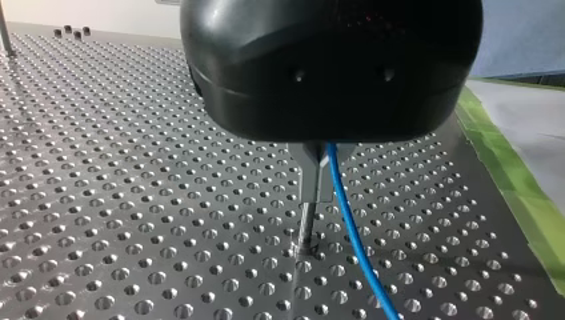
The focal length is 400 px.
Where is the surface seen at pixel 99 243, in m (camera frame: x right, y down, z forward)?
(-0.112, 0.042, 0.243)

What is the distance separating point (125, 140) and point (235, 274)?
184 millimetres

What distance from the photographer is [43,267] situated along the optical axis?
0.223 metres

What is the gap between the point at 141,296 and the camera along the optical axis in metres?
0.210

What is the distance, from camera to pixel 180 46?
61.5cm

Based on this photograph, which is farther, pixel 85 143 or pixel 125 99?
pixel 125 99

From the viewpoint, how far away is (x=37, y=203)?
0.267 metres

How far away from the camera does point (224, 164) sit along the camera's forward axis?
330 millimetres

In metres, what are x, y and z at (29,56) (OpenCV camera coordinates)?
(-0.325, -0.147, 0.513)

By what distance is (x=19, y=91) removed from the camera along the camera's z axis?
0.418 meters

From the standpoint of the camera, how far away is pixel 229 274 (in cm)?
22.9

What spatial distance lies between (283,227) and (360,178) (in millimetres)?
94

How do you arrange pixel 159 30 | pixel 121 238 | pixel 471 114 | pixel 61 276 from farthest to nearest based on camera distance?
pixel 159 30 → pixel 471 114 → pixel 121 238 → pixel 61 276

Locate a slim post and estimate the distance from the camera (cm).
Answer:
(305,231), 24.6 cm

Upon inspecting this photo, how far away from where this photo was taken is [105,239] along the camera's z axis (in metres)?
0.244

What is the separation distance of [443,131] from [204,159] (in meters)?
0.254

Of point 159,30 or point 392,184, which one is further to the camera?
point 159,30

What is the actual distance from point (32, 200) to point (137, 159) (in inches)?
3.17
